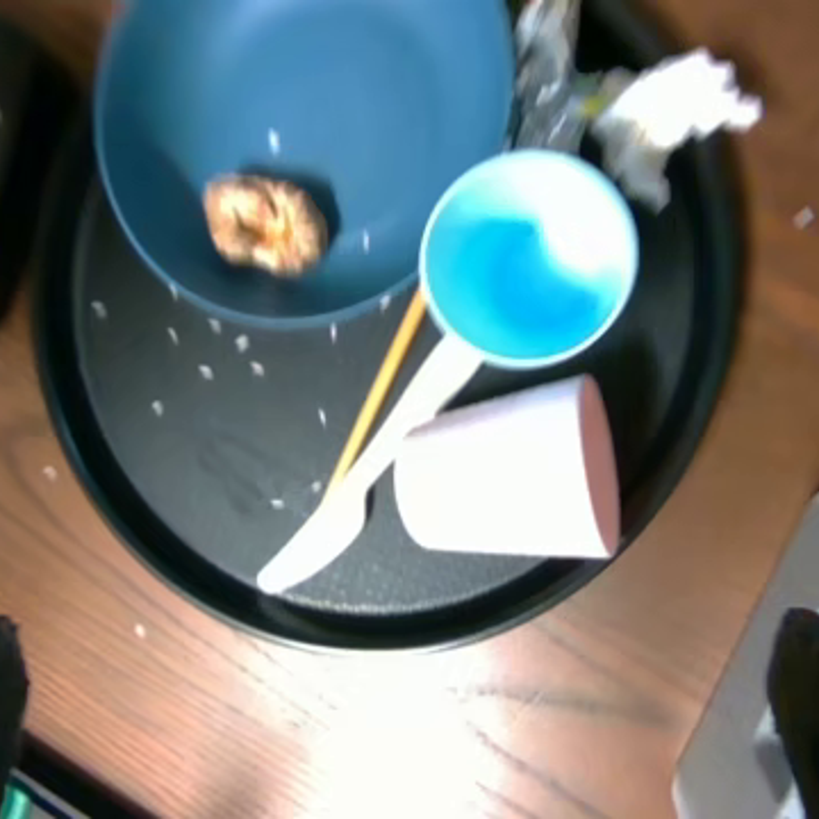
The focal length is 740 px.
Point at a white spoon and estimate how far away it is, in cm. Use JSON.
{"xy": [335, 524], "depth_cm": 38.1}
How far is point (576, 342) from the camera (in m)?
0.27
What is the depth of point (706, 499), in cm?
33.9
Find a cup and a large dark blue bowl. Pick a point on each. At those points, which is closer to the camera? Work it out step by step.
Cup: at (506, 487), depth ≈ 29.2 cm
Large dark blue bowl: at (340, 94), depth ≈ 36.9 cm
Depths: 29.2 < 36.9
Closer: cup
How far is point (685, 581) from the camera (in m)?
0.34
